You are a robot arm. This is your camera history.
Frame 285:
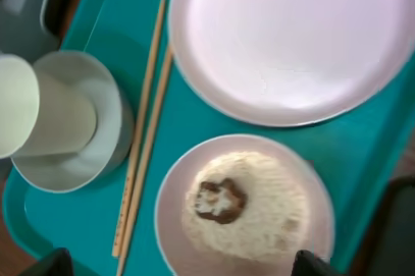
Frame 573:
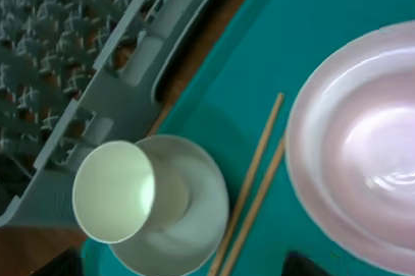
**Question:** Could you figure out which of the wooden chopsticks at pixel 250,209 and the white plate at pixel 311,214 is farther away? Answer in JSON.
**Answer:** {"answer": "wooden chopsticks"}

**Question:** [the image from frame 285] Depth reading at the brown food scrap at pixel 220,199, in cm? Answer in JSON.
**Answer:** {"answer_cm": 24.3}

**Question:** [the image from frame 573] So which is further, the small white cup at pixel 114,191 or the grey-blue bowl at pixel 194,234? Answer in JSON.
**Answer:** {"answer": "grey-blue bowl"}

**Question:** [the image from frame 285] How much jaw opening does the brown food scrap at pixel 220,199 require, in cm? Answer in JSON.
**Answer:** {"answer_cm": 3.7}

